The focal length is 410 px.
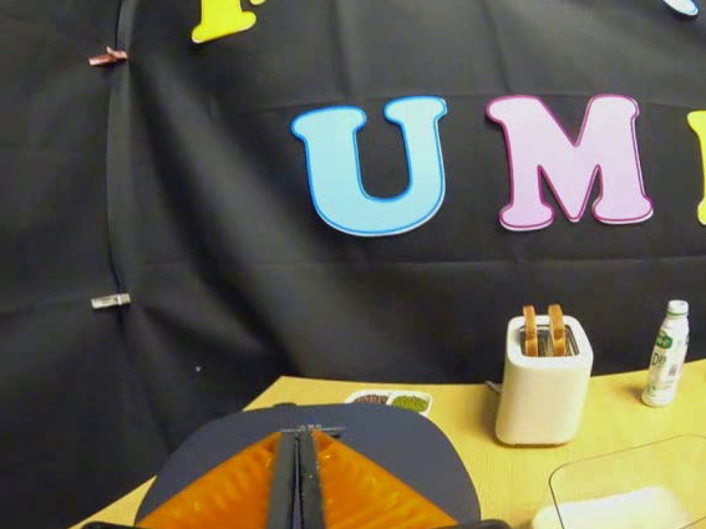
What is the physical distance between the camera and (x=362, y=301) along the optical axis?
2.662 ft

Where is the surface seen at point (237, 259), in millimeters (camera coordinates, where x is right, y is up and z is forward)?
(-245, 11, 818)

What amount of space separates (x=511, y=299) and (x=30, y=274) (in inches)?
39.11

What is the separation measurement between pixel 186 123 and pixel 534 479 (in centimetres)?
102.1

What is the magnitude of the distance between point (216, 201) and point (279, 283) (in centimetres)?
24.5

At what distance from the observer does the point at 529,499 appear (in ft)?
1.23

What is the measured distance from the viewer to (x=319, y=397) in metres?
0.75

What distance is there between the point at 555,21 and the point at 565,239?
559 mm

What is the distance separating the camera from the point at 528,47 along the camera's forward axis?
681 millimetres

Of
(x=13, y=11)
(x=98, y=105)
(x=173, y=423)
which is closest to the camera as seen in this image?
(x=13, y=11)

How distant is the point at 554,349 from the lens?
501 millimetres

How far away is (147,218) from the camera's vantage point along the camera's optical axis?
2.913ft

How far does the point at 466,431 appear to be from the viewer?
57.3cm

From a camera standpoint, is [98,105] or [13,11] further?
[98,105]

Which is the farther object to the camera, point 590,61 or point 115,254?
point 115,254

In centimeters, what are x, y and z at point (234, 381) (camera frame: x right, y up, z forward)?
(-27.4, -32.2, 88.4)

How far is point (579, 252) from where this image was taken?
71.1 cm
